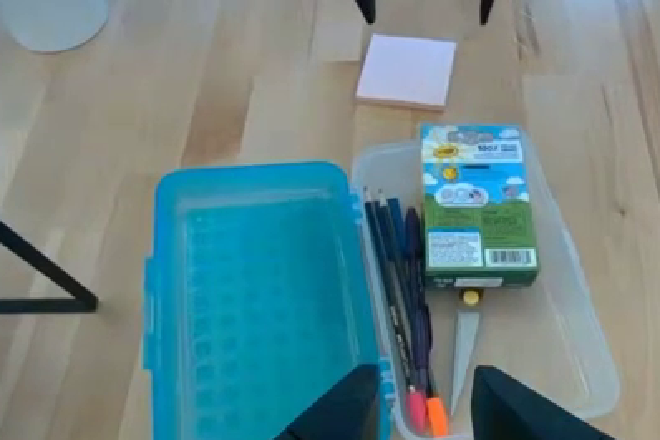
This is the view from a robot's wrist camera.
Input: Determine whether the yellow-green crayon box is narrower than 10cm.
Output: Yes.
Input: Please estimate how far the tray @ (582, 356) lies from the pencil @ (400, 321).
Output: Approximately 12.2cm.
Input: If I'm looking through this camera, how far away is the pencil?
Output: Approximately 35.9cm.
